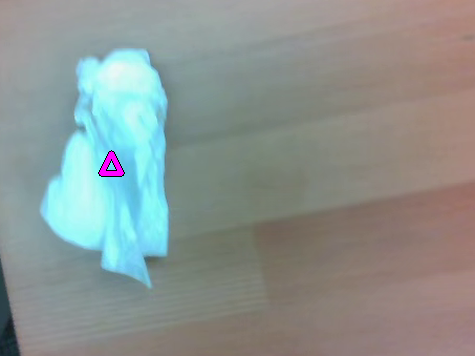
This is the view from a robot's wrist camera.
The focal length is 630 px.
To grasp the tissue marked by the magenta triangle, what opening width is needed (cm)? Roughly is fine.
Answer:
5cm
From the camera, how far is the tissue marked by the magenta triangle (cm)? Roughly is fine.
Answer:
About 29cm from the camera.
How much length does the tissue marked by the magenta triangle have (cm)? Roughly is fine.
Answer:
Best guess, 10cm.
